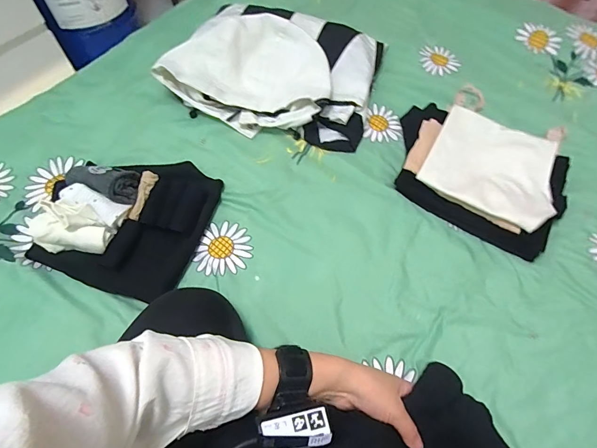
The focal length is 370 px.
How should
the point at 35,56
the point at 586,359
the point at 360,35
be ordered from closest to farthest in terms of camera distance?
1. the point at 586,359
2. the point at 360,35
3. the point at 35,56

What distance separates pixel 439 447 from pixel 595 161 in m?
0.562

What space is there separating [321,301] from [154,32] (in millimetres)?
649

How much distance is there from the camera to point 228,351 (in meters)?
0.344

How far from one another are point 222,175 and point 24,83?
1.161 metres

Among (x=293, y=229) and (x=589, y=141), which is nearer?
(x=293, y=229)

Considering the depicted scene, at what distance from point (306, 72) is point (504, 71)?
1.374 ft

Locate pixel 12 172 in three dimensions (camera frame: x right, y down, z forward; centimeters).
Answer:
(-46.5, -8.3, 61.1)

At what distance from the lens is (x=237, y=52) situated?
69.3 centimetres

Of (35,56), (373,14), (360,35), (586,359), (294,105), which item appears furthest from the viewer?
(35,56)

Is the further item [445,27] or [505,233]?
[445,27]

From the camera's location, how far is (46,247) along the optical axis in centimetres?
50.3

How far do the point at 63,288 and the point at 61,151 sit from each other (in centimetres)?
24.8

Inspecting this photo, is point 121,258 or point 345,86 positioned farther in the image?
point 345,86

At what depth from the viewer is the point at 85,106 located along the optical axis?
0.665 meters

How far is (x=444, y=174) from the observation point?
0.571 m

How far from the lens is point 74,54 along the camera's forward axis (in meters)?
1.372

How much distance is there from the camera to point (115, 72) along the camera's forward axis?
714mm

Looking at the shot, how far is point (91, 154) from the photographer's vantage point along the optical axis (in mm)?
630

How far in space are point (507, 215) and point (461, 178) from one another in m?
0.086

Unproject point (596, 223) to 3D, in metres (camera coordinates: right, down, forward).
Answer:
(0.485, -0.001, 0.579)

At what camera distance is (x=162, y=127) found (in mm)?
659

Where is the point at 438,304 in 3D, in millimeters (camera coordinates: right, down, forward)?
(202, 115, 517)
